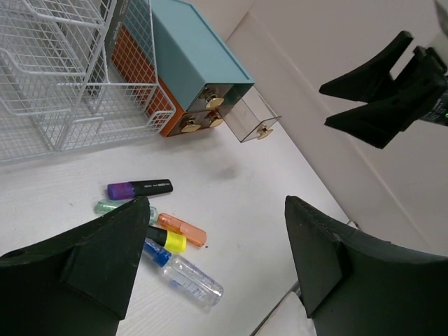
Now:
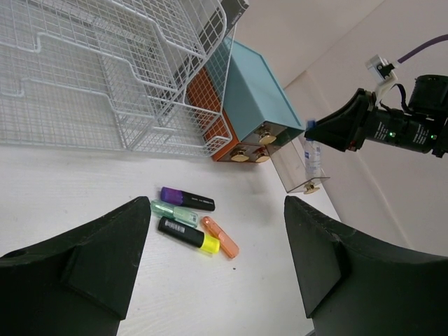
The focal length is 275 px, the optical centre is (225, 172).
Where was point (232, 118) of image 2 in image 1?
[171, 86]
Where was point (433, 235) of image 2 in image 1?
[396, 162]
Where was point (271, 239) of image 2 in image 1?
[240, 204]
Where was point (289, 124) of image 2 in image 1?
[235, 80]
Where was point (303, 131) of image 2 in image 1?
[252, 84]
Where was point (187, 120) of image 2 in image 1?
[122, 98]
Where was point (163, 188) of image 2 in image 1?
[109, 186]
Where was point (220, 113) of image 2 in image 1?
[156, 84]
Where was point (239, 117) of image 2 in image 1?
[177, 84]
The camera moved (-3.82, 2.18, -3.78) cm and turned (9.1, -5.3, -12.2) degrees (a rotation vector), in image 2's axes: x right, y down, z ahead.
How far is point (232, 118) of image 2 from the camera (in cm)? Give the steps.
Same point in image 1: (171, 86)
Lens distortion: small
Without the rotation = (171, 86) rotated by (-9.1, 5.3, 12.2) degrees = (212, 126)
Shift in x = 212 - 232 = -20 px
Pixels from centre = 212 - 225 = -13 px
Depth = (focal length · move right - pixels from centre · move ahead) / shift = (275 · (-3.82) - (-13) · (-3.78)) / (-20) = (-1050.5 - 49.14) / (-20) = -1099.64 / (-20) = 55.0 cm
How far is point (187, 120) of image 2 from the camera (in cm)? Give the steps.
Same point in image 1: (122, 98)
Lens distortion: small
Without the rotation = (122, 98) rotated by (-9.1, 5.3, 12.2) degrees = (165, 128)
Shift in x = 165 - 187 = -22 px
Pixels from centre = 165 - 225 = -60 px
Depth = (focal length · move right - pixels from centre · move ahead) / shift = (275 · (-3.82) - (-60) · (-3.78)) / (-22) = (-1050.5 - 226.8) / (-22) = -1277.3 / (-22) = 58.1 cm
